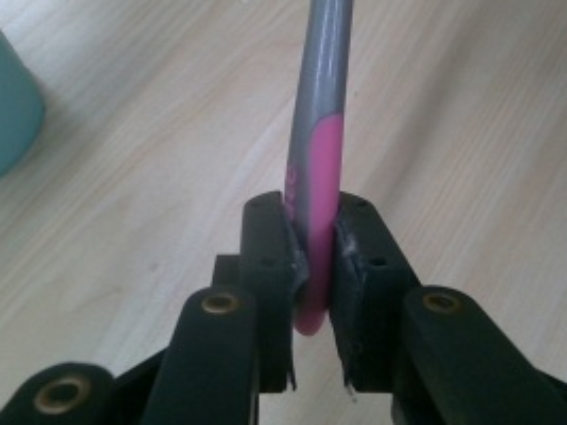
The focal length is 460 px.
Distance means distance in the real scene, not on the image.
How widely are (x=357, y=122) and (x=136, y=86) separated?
0.096 meters

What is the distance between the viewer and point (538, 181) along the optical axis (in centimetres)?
18.0

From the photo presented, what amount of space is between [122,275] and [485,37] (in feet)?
0.596

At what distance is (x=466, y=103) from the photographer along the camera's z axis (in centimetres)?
19.2

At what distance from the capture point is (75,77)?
19.9 cm

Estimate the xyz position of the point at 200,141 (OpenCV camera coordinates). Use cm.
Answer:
(-3.4, -2.9, 18.7)

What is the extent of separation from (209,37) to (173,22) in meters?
0.020

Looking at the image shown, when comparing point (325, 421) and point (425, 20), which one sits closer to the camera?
point (325, 421)

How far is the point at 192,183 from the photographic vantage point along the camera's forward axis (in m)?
0.181

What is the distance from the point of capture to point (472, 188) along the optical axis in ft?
0.587

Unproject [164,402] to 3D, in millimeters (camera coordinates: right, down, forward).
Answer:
(-13, 21, 51)

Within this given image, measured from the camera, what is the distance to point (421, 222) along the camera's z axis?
17.4cm

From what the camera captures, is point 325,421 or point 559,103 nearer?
point 325,421

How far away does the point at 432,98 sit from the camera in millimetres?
193

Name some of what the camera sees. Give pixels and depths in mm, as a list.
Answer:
- toothbrush handle (319,107): 73 mm

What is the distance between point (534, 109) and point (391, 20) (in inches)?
2.81

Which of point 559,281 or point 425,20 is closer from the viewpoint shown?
point 559,281

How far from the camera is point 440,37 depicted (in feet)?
0.668
